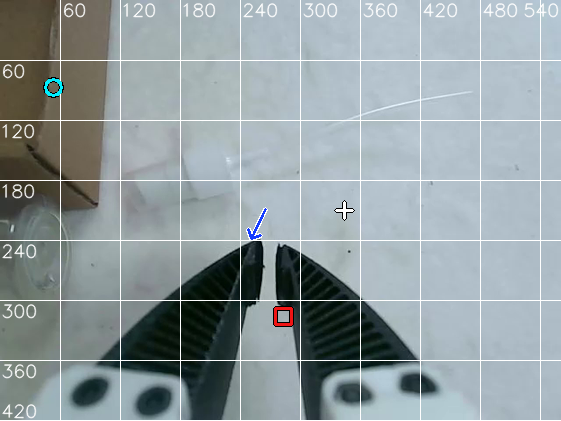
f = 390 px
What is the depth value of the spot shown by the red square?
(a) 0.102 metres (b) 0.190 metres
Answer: b
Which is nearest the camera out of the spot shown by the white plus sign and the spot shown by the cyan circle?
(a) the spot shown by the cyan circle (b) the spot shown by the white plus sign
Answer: a
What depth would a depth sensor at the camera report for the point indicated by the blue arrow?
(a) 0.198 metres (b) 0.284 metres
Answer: a
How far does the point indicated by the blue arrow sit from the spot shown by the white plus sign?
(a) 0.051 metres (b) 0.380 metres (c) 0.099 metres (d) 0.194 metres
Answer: a
